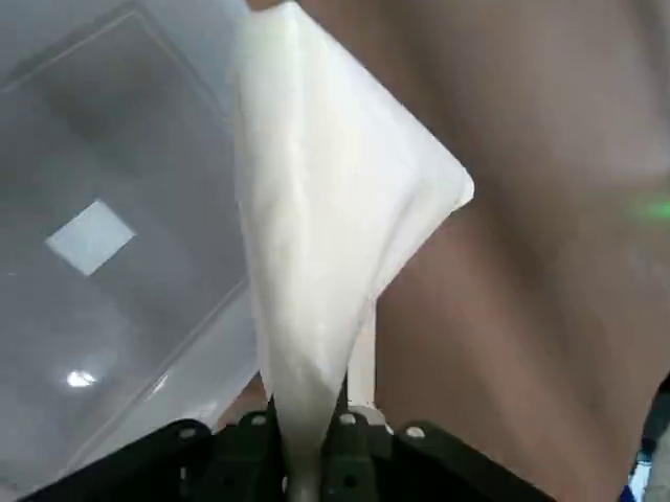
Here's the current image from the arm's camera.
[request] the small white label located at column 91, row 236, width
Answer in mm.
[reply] 47 millimeters
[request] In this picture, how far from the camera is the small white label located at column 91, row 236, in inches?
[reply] 11.6 inches
